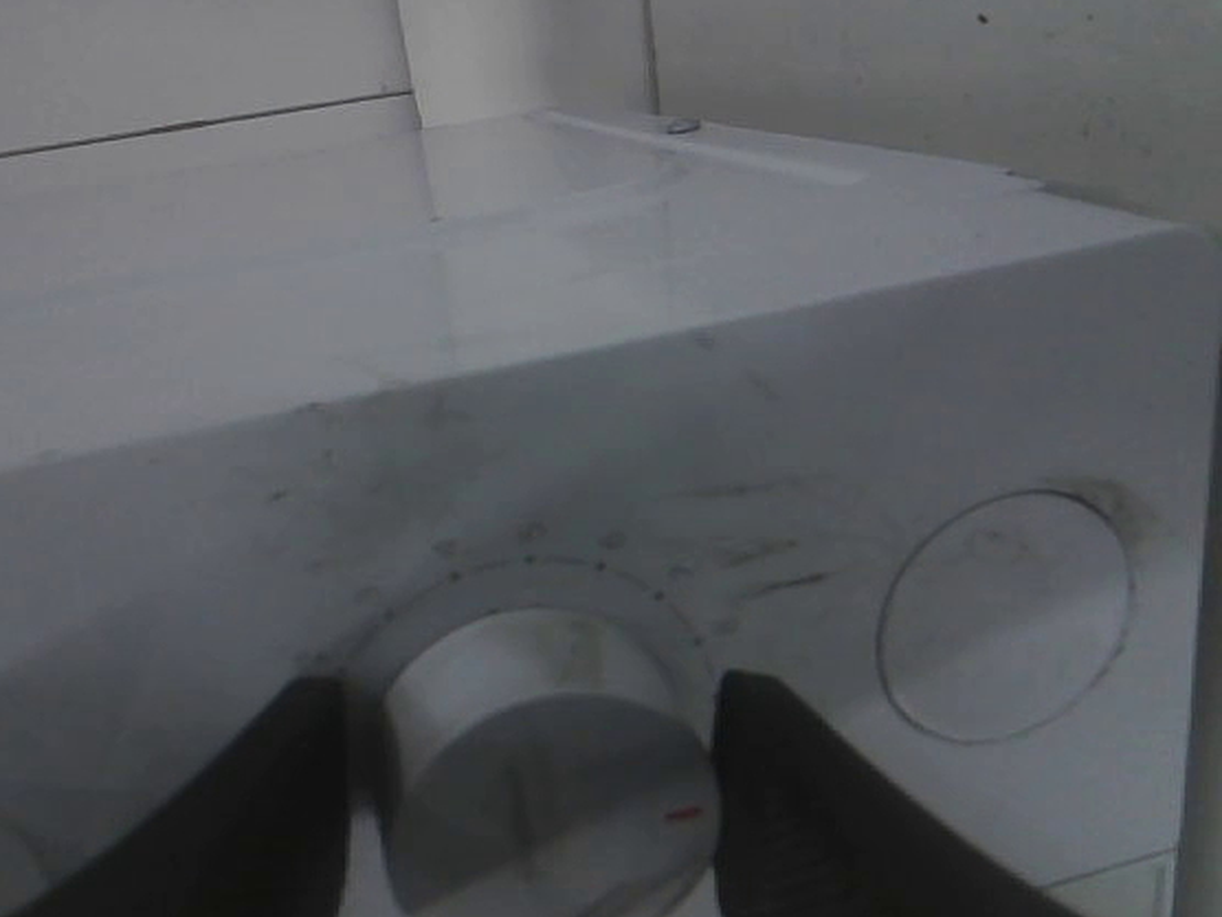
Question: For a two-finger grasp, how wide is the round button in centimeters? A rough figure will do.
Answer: ~3 centimeters

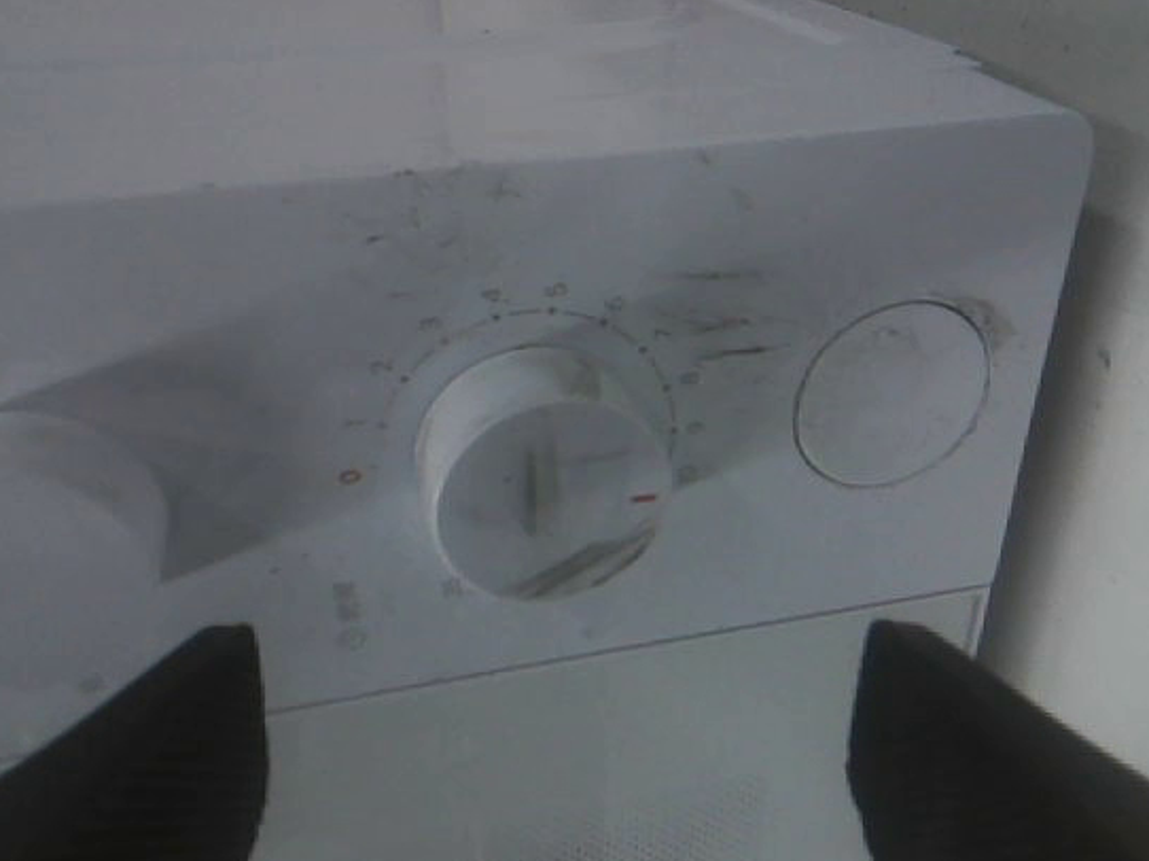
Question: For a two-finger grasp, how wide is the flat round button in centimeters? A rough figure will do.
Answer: ~4 centimeters

